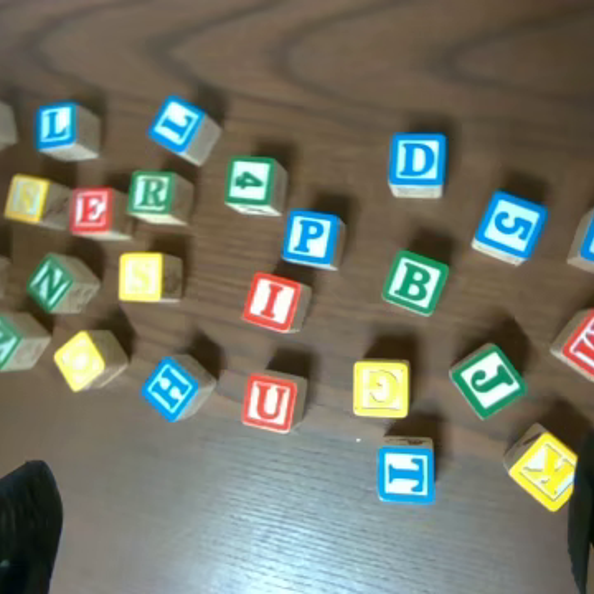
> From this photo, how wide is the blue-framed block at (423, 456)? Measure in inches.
The width across the blue-framed block at (423, 456) works out to 1.2 in.
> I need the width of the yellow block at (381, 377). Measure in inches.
The yellow block at (381, 377) measures 1.2 in across.
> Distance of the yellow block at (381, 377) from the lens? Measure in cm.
The z-distance from the camera to the yellow block at (381, 377) is 30.3 cm.
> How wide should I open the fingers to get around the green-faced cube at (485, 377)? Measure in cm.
To grasp the green-faced cube at (485, 377), the gripper must open about 3.0 cm.
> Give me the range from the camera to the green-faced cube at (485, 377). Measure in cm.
The green-faced cube at (485, 377) sits 28.9 cm from the camera.
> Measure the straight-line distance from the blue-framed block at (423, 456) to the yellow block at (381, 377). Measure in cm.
The distance of the blue-framed block at (423, 456) from the yellow block at (381, 377) is about 4.8 cm.
